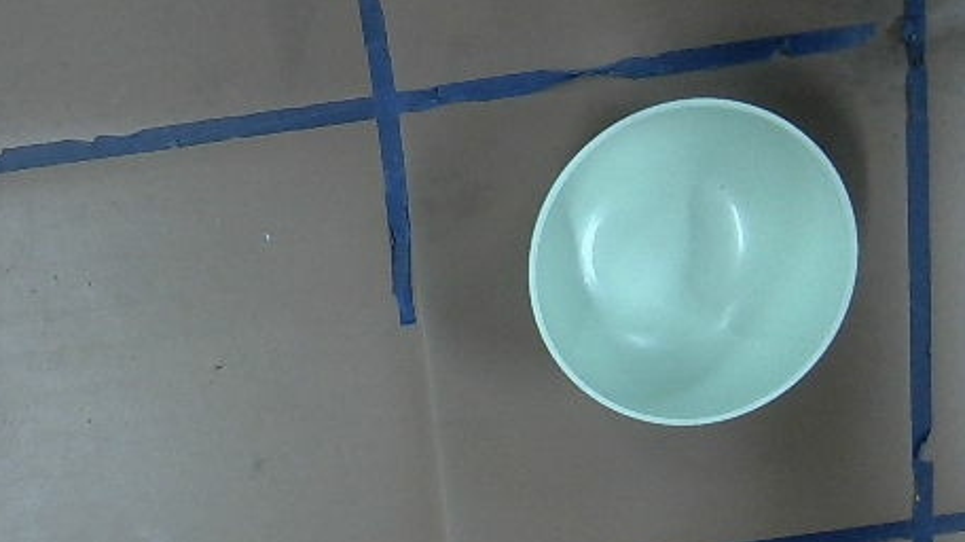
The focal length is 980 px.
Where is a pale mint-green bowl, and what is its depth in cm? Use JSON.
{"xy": [697, 244], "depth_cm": 45.1}
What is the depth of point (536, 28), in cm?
43.6
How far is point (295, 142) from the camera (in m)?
0.45
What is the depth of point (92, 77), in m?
0.44
